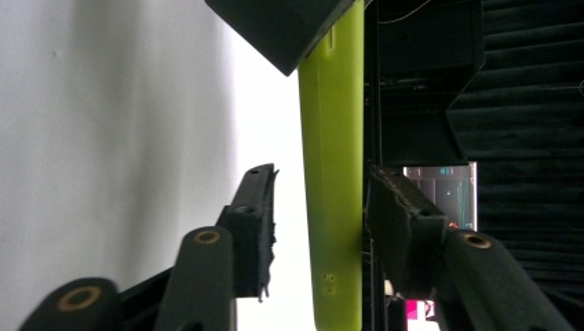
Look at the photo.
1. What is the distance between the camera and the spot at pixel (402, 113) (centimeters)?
152.4 centimeters
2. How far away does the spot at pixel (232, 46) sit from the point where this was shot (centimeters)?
21.4 centimeters
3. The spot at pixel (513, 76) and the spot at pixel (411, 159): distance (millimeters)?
1663 millimeters
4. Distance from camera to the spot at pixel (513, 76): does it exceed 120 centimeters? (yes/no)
yes
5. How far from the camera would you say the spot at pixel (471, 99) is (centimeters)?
239.5 centimeters
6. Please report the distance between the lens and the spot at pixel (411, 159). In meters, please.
1.362 meters
